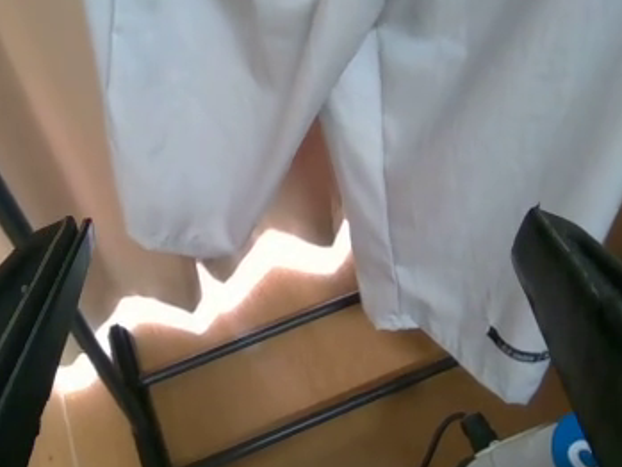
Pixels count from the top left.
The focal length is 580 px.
nearer to lens (the surface at (277, 376) / the surface at (170, 77)) = surface at (170, 77)
the surface at (409, 437) distance to camera (mm) = 828
more distant of the surface at (170, 318) / the surface at (376, 77) = surface at (170, 318)
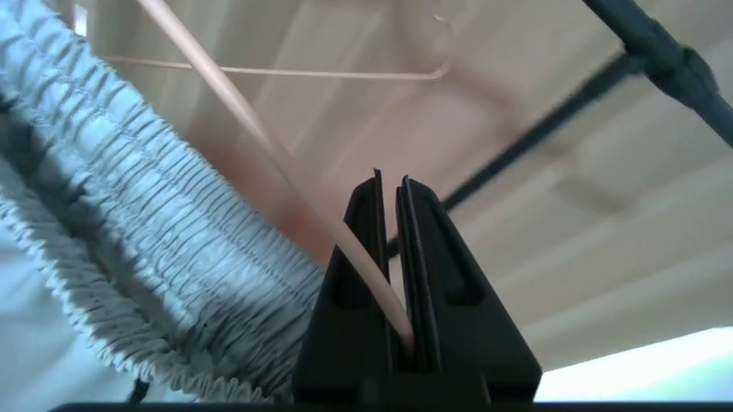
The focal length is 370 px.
nearer to lens (the surface at (550, 310) / the surface at (314, 55)) = surface at (314, 55)
the surface at (425, 127) distance to camera (mm) = 616
more distant of the surface at (632, 279) / the surface at (550, 86) = surface at (632, 279)
